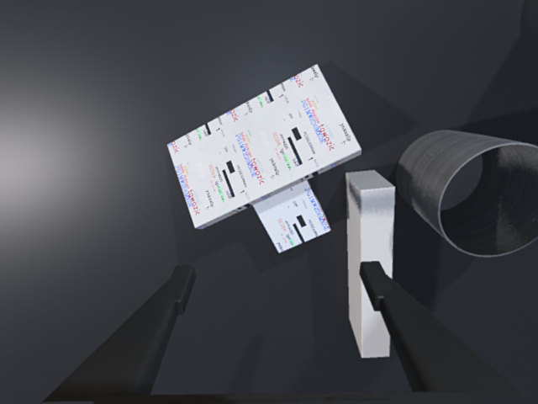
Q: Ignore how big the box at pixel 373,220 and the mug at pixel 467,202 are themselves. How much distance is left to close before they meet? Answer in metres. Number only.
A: 0.016
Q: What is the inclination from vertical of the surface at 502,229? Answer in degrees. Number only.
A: 1
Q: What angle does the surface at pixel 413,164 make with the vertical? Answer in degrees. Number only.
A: 2
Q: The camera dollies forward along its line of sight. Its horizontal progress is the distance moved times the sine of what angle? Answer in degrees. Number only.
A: 20
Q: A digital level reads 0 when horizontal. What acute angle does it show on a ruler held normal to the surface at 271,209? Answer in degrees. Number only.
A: 90
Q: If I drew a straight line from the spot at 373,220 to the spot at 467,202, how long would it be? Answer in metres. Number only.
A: 0.097
